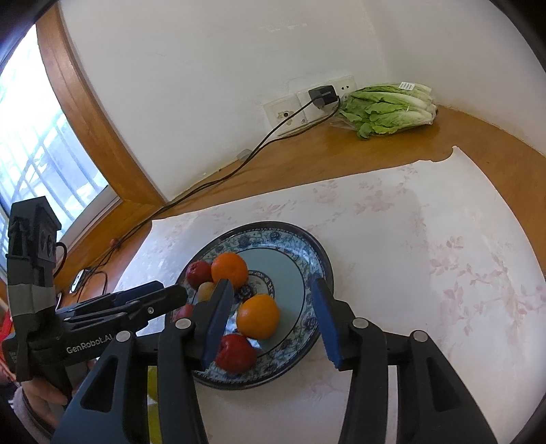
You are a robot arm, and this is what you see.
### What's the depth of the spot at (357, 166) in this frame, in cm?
28.5cm

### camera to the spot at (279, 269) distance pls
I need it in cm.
20.0cm

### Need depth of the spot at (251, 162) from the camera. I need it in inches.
17.7in

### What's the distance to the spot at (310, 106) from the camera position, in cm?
45.6cm

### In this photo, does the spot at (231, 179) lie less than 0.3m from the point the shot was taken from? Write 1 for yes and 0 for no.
0

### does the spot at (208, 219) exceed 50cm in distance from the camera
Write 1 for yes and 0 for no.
0

